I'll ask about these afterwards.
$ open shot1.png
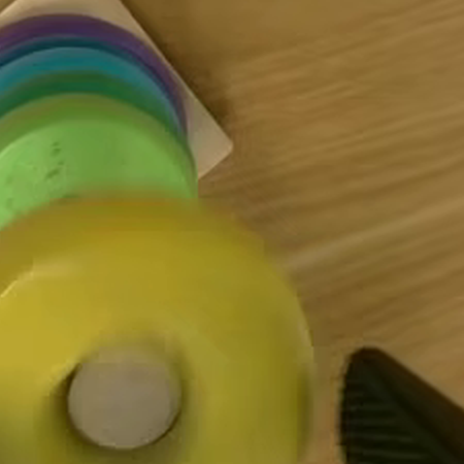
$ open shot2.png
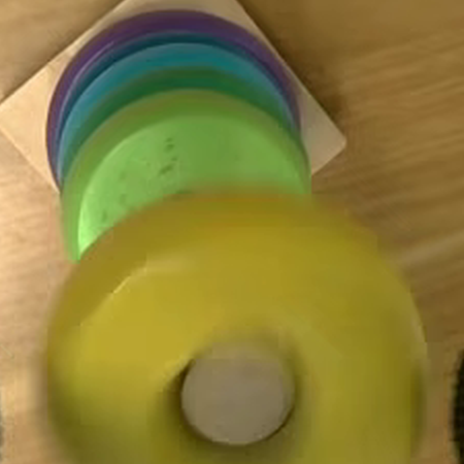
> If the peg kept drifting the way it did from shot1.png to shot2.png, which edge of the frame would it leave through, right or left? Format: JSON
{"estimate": "right"}
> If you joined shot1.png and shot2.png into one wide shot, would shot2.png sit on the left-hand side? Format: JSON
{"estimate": "yes"}
